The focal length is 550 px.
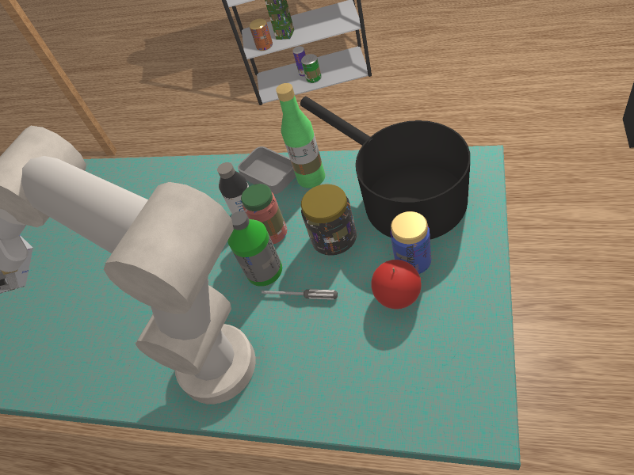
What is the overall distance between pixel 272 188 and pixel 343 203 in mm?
235

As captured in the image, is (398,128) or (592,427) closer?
(398,128)

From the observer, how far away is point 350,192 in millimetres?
1101

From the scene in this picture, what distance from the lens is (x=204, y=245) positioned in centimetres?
58.0

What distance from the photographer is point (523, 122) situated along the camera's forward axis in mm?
2133

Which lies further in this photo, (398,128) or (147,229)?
(398,128)

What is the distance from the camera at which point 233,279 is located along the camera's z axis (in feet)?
3.379

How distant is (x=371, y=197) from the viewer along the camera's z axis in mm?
953

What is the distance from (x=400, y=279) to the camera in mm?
870

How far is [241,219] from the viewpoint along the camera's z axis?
90.2 centimetres

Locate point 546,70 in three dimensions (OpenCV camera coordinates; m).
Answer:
(0.957, -0.699, 2.285)

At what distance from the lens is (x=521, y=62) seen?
2343 millimetres

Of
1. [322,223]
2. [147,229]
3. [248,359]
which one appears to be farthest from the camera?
[322,223]

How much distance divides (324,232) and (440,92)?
1.593 meters

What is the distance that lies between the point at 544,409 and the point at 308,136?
3.325 ft

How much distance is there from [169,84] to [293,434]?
7.680ft

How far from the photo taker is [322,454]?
1.527 m

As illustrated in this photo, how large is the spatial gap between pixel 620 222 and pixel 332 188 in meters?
1.258

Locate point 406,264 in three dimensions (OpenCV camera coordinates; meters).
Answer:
(0.146, 0.044, 0.890)

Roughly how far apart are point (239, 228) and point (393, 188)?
13.35 inches

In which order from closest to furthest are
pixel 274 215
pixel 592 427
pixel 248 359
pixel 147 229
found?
pixel 147 229
pixel 248 359
pixel 274 215
pixel 592 427

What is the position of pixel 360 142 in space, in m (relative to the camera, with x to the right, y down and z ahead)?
(0.082, -0.179, 1.025)
